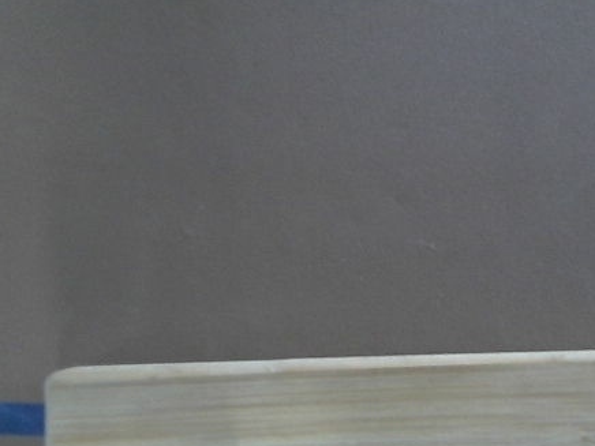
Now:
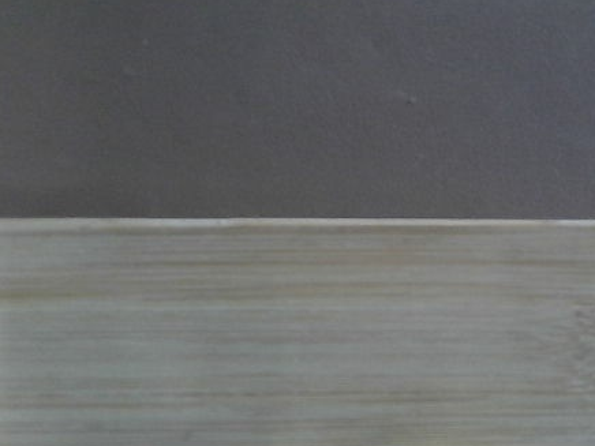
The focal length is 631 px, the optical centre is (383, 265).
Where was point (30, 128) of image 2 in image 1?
[102, 285]
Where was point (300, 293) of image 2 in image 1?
[340, 428]
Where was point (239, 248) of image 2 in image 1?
[286, 391]
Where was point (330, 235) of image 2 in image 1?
[365, 376]
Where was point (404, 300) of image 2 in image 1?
[431, 431]
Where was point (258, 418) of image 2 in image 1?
out of view
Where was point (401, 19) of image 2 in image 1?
[419, 178]
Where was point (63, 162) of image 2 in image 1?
[131, 313]
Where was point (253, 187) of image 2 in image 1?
[294, 328]
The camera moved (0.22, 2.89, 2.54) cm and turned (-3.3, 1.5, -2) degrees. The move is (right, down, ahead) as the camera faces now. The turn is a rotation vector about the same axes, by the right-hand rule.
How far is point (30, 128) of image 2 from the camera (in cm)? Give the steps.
Match in image 1: (102, 285)
Lens distortion: small
Corrected for the turn = (102, 285) rotated by (3.3, -1.5, 2) degrees = (82, 238)
Parallax in y = 238 - 128 = 110 px
Pixels from centre = 238 - 265 = -27 px
Depth = (focal length * move down - pixels from centre * move ahead) / parallax = (631 * 2.89 - (-27) * 2.54) / 110 = (1823.59 - (-68.58)) / 110 = 1892.17 / 110 = 17.2 cm
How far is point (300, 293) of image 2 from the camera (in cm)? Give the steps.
Match in image 1: (340, 428)
Lens distortion: small
Corrected for the turn = (340, 428) rotated by (3.3, -1.5, 2) degrees = (319, 388)
Parallax in y = 388 - 293 = 95 px
Pixels from centre = 388 - 265 = 123 px
Depth = (focal length * move down - pixels from centre * move ahead) / parallax = (631 * 2.89 - 123 * 2.54) / 95 = (1823.59 - 312.42) / 95 = 1511.17 / 95 = 15.9 cm
